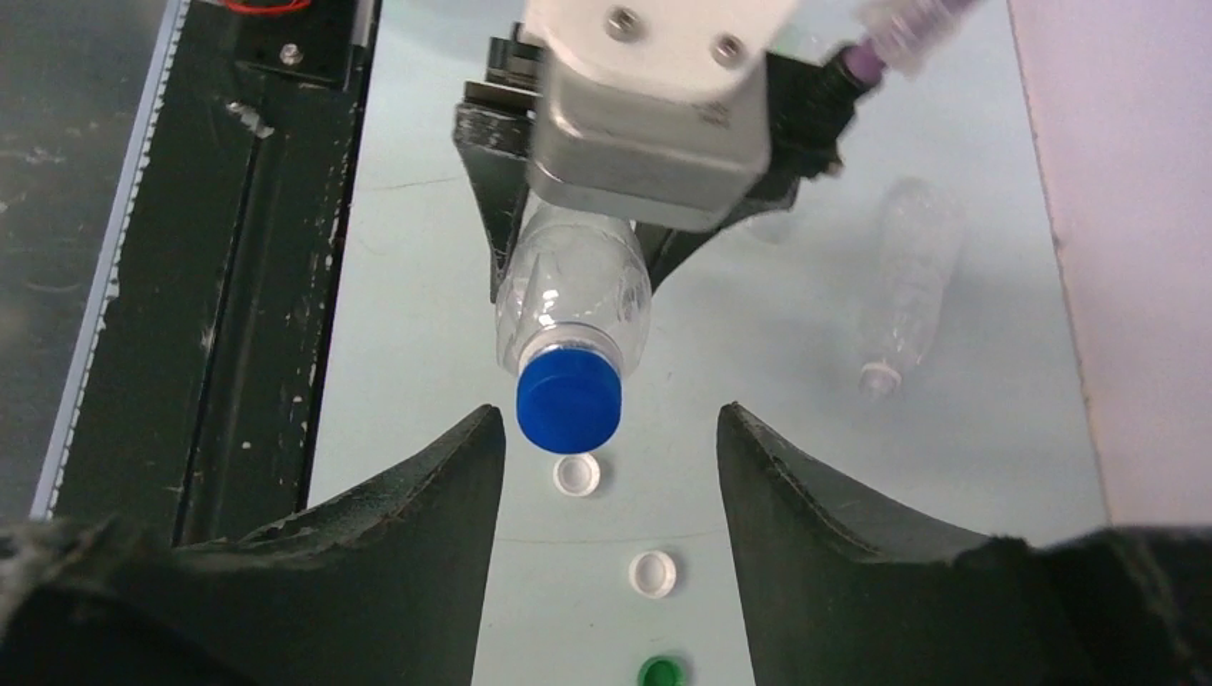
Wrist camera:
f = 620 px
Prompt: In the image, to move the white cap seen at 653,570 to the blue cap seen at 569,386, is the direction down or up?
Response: Up.

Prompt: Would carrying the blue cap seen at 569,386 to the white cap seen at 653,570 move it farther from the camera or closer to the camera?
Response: Farther.

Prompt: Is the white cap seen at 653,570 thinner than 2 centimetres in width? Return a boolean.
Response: False

